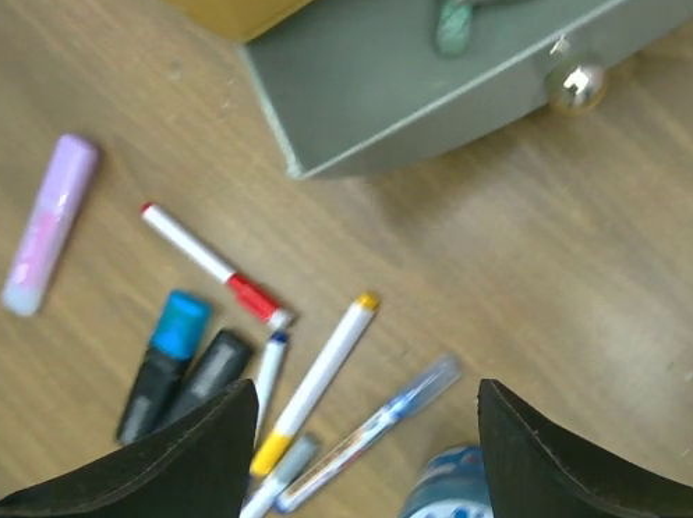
- the shiny round knob grip opening: 1 inch
- camera-to-shiny round knob distance: 8 inches
